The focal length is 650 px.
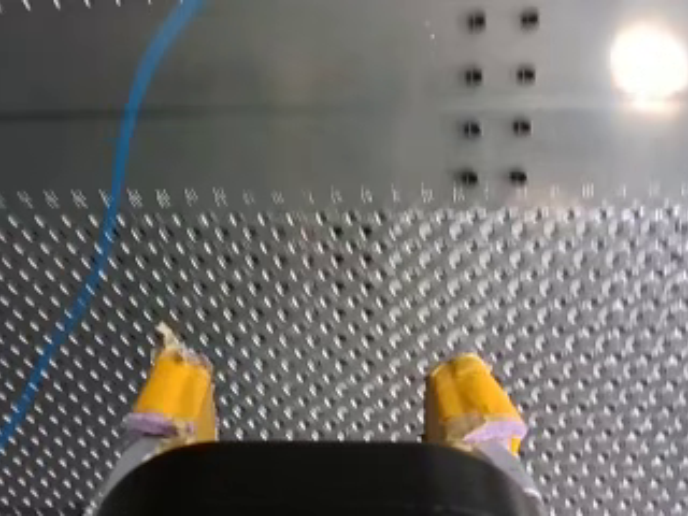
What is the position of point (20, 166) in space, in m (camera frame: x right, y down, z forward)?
(-0.223, -0.063, 0.439)

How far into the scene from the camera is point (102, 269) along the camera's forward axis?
0.46 m

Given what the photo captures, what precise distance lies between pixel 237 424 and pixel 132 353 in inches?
3.83

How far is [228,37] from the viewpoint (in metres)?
0.40

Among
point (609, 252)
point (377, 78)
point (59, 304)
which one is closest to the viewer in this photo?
point (377, 78)

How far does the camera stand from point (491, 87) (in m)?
0.40

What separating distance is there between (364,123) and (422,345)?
6.38 inches

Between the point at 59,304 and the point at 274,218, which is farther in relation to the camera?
the point at 59,304

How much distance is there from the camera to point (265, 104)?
1.362 ft

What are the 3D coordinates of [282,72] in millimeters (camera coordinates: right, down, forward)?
(-39, -116, 408)

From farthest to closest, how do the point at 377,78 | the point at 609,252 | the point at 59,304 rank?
1. the point at 59,304
2. the point at 609,252
3. the point at 377,78

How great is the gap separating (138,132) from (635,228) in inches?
12.97

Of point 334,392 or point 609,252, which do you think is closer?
point 609,252

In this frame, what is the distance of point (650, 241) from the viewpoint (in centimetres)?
43.1

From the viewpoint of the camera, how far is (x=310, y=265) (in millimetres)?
451

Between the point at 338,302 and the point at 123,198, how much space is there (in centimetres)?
16.5

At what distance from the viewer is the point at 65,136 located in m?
0.43

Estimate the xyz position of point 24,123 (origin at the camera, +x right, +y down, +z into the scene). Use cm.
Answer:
(-21.4, -9.0, 42.8)

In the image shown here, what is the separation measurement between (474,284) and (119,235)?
250mm

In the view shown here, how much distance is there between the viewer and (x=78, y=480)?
1.711 ft

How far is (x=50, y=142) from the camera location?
0.43 metres

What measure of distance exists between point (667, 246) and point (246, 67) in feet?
0.96

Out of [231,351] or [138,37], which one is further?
[231,351]
